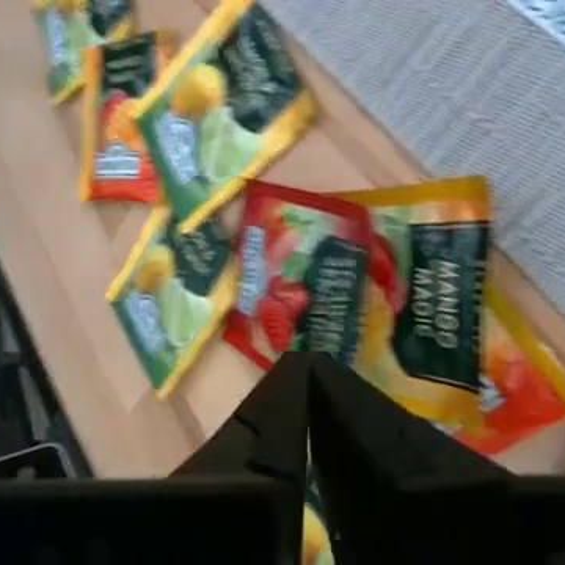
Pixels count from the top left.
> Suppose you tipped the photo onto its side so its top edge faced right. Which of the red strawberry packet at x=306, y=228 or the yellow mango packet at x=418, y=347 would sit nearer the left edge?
The yellow mango packet
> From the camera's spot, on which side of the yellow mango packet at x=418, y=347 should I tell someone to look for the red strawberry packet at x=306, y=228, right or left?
Left
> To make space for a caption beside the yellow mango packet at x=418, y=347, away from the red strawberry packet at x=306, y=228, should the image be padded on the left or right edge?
Right
